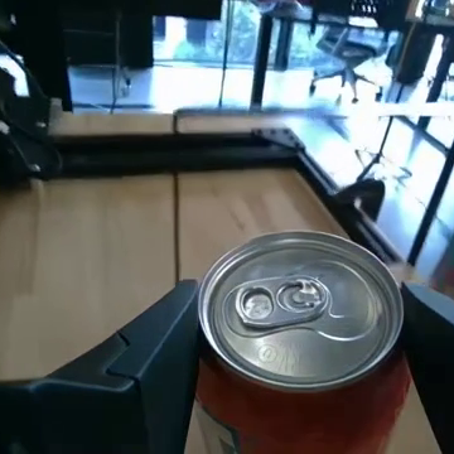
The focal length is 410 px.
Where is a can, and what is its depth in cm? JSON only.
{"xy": [304, 382], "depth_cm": 8.6}
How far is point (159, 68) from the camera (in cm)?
328.3
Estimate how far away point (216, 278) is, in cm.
10.7
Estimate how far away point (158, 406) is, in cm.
6.6
